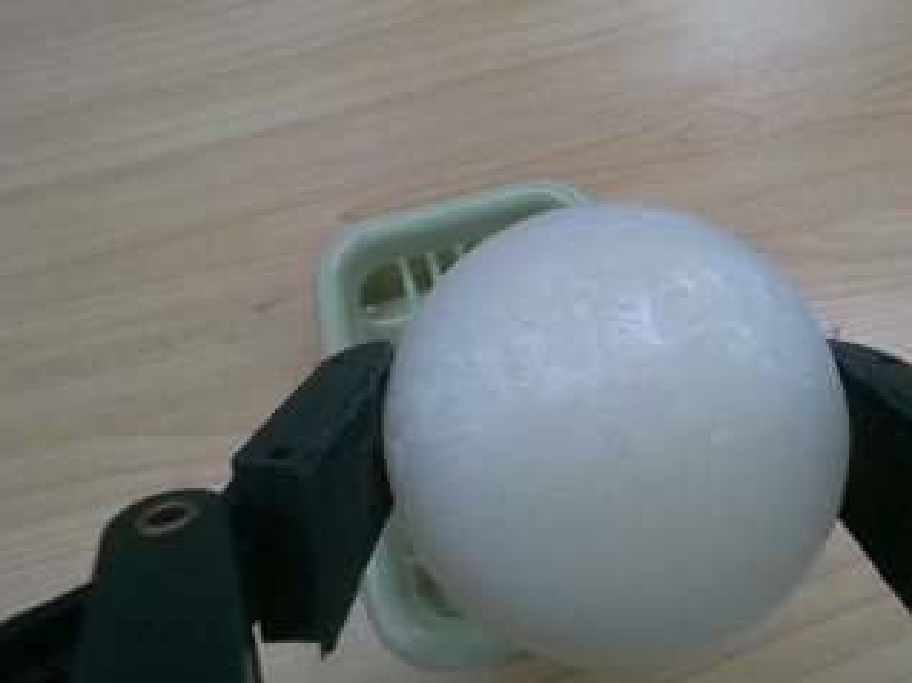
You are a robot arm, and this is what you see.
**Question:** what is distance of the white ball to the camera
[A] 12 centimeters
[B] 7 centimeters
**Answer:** [B] 7 centimeters

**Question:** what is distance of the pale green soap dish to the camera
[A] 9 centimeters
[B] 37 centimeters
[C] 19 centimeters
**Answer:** [C] 19 centimeters

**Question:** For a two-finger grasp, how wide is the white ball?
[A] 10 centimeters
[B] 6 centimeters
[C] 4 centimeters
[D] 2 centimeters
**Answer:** [B] 6 centimeters

